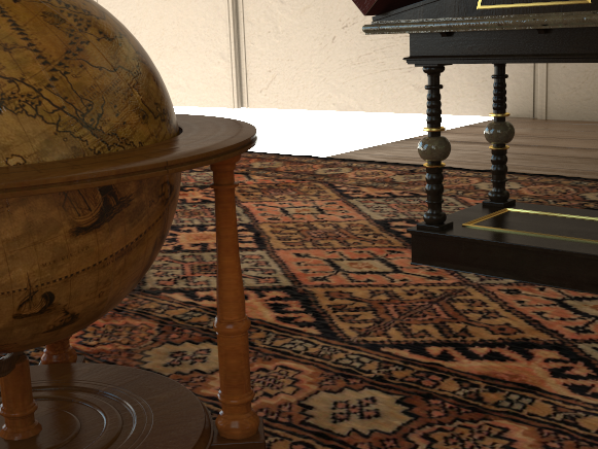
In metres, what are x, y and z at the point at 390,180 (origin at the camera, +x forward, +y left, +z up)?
(6.79, -0.67, 0.32)

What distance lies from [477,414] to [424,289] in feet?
4.33

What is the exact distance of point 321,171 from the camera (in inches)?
289

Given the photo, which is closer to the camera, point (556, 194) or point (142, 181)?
point (142, 181)

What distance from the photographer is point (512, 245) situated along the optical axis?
13.6 feet

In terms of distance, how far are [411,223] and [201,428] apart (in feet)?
10.7

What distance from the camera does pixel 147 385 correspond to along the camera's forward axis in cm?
256

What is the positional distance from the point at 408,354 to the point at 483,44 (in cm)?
152

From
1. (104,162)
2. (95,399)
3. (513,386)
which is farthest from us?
(513,386)

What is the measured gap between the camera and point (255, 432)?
2.32 metres

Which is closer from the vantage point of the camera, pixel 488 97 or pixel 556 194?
pixel 556 194

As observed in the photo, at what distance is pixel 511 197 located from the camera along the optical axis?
6037 millimetres

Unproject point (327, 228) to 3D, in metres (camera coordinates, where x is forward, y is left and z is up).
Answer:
(5.36, -0.17, -0.02)

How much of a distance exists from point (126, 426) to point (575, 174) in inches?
208

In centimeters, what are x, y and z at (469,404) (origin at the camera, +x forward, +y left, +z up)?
(289, -53, -56)

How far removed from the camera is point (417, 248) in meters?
4.49

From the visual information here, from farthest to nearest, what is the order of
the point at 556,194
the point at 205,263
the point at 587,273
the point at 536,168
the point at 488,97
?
the point at 488,97, the point at 536,168, the point at 556,194, the point at 205,263, the point at 587,273

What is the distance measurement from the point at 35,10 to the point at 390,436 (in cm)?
157

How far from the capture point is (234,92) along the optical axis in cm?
1332

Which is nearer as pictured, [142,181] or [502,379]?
[142,181]

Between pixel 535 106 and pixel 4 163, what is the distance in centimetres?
939

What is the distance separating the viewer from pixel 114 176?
1655mm

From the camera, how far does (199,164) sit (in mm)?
1799
